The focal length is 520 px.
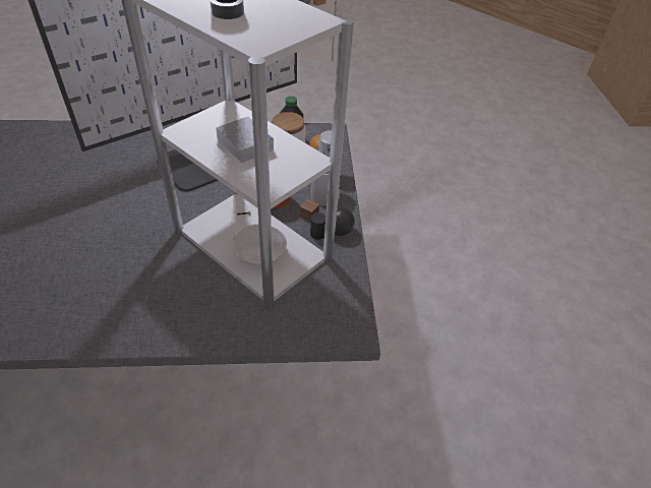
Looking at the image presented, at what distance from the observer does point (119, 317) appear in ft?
3.352

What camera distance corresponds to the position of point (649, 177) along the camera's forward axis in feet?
8.090

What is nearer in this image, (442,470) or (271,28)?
(271,28)

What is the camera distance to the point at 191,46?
3.735 ft

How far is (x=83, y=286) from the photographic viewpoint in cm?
107.1

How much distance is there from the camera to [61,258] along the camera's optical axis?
1118mm

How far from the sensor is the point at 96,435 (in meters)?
1.487

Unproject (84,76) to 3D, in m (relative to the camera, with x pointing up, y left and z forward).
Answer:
(0.338, 0.486, 1.040)

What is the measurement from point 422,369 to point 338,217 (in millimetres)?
765

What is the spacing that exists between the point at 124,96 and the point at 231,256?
1.368 ft

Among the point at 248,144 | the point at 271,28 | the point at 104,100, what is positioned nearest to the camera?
the point at 271,28

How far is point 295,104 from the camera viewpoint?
4.326 ft

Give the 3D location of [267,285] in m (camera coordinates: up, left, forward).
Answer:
(-0.080, 0.113, 0.995)

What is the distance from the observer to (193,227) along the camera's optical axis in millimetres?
1185

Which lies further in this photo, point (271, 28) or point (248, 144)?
point (248, 144)

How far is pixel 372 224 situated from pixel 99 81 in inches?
51.07

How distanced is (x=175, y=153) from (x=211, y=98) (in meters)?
0.208

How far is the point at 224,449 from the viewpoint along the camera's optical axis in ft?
4.847

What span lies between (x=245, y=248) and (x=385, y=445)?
0.772 metres

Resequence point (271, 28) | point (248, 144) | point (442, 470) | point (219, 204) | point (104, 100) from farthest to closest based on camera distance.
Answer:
1. point (442, 470)
2. point (219, 204)
3. point (104, 100)
4. point (248, 144)
5. point (271, 28)

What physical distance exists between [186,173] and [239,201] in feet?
0.592

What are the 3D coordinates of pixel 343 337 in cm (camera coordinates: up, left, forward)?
(-18.4, -3.5, 101.7)

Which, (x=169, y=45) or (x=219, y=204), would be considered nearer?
(x=169, y=45)
